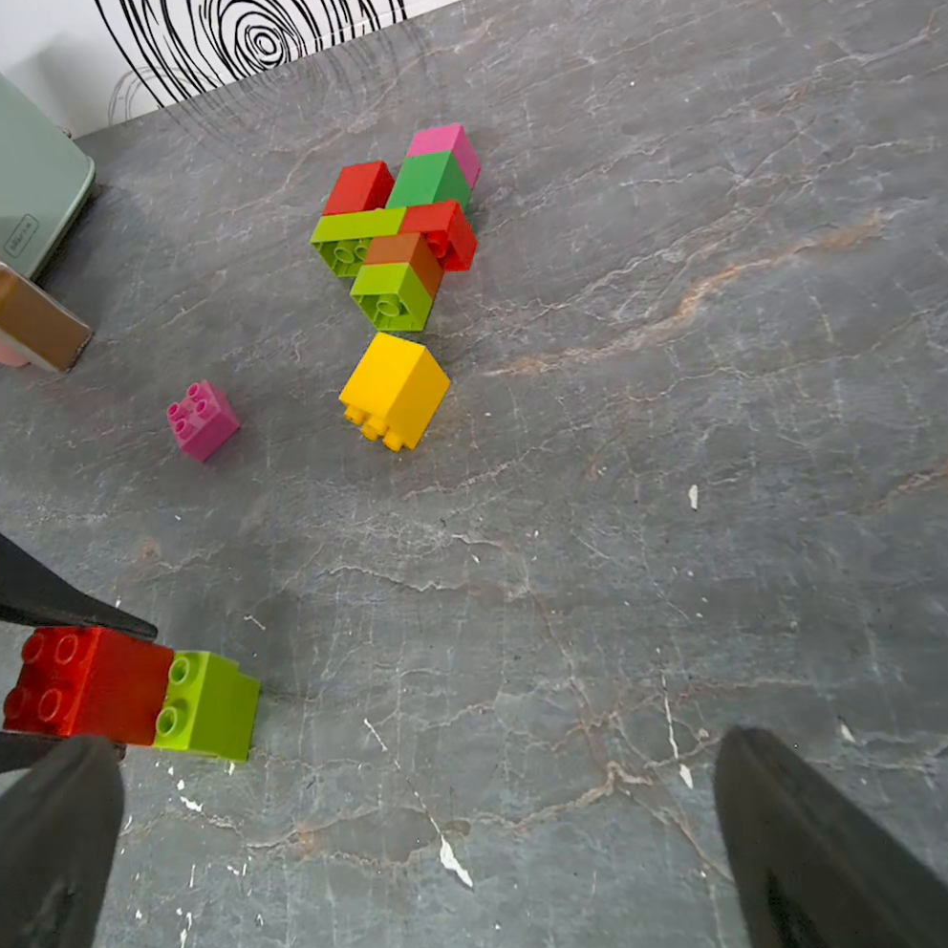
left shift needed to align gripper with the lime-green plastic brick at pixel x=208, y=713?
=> yep
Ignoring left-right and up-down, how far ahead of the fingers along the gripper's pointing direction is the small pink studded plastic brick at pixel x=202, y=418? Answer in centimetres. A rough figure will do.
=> 26 centimetres
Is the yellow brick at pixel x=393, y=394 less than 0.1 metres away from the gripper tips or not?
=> nope
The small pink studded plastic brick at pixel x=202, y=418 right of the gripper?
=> nope
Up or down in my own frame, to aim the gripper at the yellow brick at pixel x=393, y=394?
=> down
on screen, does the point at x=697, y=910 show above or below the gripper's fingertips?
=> below
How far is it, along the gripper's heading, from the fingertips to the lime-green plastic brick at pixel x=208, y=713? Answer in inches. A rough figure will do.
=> 4 inches
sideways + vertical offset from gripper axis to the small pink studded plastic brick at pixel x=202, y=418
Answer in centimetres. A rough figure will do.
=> left: 13 centimetres, down: 9 centimetres
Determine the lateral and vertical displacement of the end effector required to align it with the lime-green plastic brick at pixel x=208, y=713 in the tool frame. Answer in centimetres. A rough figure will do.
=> left: 8 centimetres, down: 12 centimetres
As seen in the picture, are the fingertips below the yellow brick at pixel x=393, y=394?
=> yep
